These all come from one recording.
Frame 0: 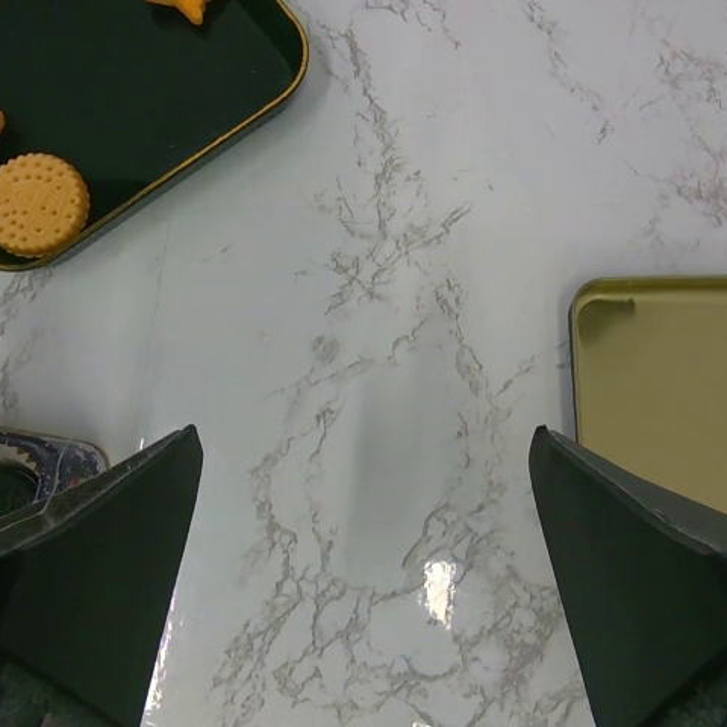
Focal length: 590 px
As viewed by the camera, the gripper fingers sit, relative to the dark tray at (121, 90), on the right.
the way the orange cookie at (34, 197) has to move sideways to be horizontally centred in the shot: right.
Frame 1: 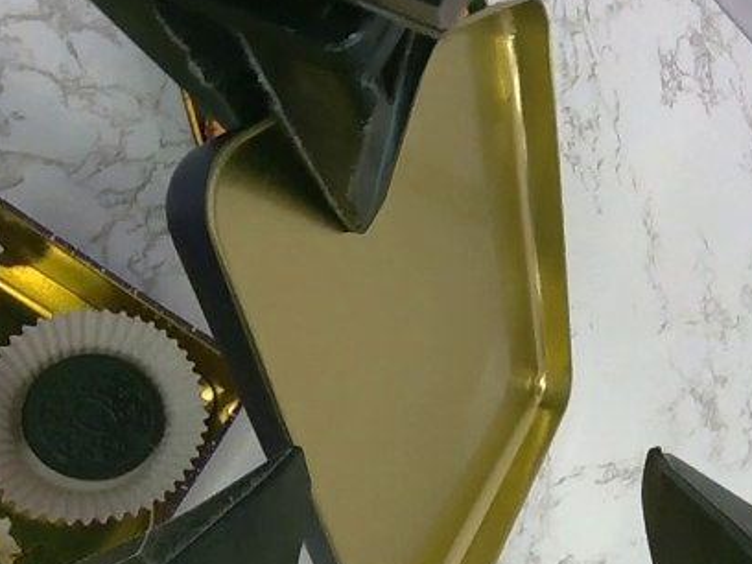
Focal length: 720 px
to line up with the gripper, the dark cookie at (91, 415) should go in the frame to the right.
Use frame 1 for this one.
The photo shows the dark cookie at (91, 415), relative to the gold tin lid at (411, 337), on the left.
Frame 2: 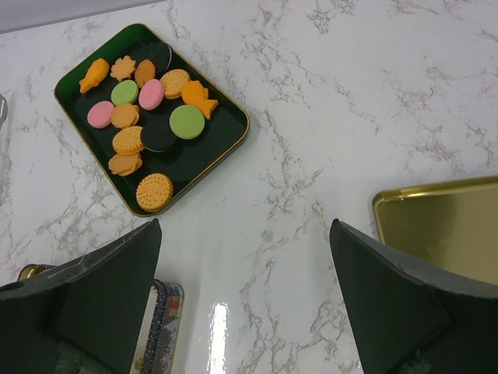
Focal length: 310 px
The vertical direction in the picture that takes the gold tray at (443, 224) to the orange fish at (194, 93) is up.
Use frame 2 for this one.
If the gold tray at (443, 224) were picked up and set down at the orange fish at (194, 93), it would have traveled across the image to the left.
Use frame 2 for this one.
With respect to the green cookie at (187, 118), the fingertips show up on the right side of the frame.
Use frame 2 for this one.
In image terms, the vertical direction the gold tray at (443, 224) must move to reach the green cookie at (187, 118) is up.
